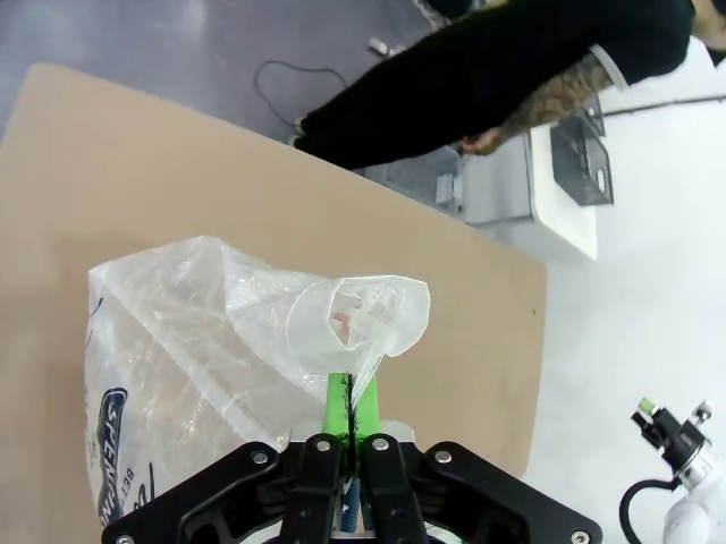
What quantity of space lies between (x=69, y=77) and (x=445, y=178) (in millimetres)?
1874

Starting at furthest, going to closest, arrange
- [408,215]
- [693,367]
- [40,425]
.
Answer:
[693,367], [408,215], [40,425]

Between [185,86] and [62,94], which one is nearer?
[62,94]

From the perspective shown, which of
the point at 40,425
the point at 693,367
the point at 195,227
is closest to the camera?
the point at 40,425

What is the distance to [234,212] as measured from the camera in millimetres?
512

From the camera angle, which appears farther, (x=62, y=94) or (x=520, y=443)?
(x=520, y=443)

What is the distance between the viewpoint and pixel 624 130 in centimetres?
145.6

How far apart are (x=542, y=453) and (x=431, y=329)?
1050mm

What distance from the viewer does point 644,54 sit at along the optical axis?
565 mm

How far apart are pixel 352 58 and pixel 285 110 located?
0.558 meters

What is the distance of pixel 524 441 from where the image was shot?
94.6cm

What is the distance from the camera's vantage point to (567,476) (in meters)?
1.254

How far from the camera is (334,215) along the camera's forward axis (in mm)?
600

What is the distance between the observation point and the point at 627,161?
55.97 inches

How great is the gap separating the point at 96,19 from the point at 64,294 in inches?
52.64

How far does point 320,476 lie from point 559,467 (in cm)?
156.8

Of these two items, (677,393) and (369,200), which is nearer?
(369,200)

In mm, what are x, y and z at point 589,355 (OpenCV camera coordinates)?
(882, 279, 1357)

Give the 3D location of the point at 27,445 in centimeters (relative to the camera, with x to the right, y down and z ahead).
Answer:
(-35.1, 17.7, 31.5)

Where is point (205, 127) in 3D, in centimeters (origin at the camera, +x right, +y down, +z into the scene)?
(-19.5, -20.2, 49.2)

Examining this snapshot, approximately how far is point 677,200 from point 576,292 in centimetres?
57.3

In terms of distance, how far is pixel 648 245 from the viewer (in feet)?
4.216

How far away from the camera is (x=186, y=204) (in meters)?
0.473
